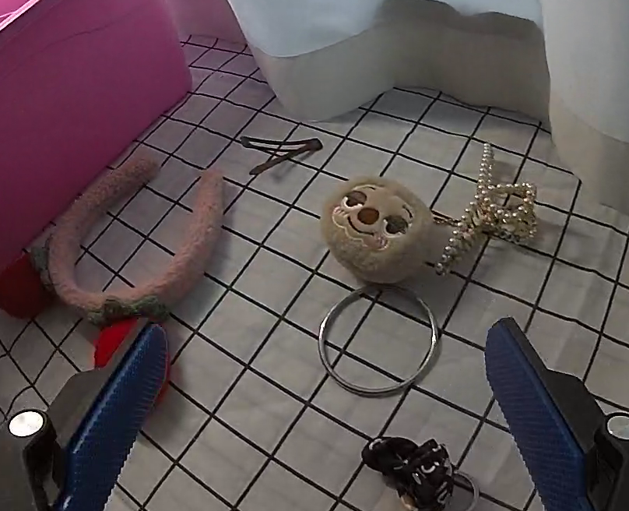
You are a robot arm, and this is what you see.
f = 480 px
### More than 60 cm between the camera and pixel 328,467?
No

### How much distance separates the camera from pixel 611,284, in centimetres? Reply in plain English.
Pixel 611,284 appears at a camera distance of 26.9 cm.

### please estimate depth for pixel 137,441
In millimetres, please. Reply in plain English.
The distance from the camera to pixel 137,441 is 284 mm.

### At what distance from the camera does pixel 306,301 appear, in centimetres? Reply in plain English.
The distance from the camera to pixel 306,301 is 31.6 cm.

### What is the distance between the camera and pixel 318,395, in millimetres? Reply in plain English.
The distance from the camera to pixel 318,395 is 280 mm.

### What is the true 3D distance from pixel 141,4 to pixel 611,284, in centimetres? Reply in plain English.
The distance of pixel 141,4 from pixel 611,284 is about 43.3 cm.

